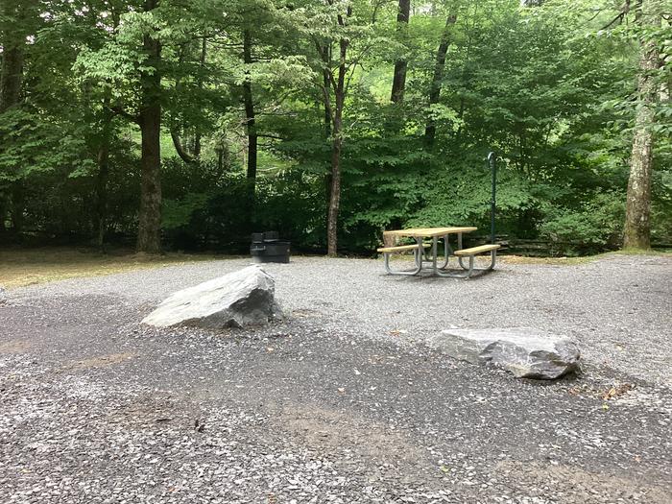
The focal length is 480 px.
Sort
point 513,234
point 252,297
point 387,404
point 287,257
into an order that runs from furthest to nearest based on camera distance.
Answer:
point 513,234 → point 287,257 → point 252,297 → point 387,404

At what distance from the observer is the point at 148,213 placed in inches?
433

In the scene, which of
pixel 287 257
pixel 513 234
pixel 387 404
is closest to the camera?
pixel 387 404

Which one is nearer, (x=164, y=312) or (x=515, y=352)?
(x=515, y=352)

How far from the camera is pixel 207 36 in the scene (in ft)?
33.9

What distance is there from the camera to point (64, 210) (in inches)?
531

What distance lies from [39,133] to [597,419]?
35.6 feet

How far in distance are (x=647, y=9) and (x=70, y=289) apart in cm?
862

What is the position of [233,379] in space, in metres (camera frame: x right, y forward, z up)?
(-0.68, 3.21, -0.85)

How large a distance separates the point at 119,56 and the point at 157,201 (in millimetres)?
3586

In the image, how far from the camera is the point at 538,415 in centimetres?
270

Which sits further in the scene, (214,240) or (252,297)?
(214,240)

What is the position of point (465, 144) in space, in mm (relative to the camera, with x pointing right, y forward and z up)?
(3121, 11602, 2599)

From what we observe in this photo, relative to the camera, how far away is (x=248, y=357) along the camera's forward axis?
3650 millimetres

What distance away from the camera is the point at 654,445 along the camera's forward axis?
235 centimetres

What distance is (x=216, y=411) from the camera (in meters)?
2.72

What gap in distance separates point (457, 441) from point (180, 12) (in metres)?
9.05

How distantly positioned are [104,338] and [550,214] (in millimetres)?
9450

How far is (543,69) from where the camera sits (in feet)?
34.2

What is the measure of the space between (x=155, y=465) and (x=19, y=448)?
2.36 ft

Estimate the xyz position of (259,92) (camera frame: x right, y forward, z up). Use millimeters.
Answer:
(-1892, 11898, 3951)

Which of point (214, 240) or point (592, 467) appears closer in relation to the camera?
point (592, 467)

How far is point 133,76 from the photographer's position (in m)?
9.38
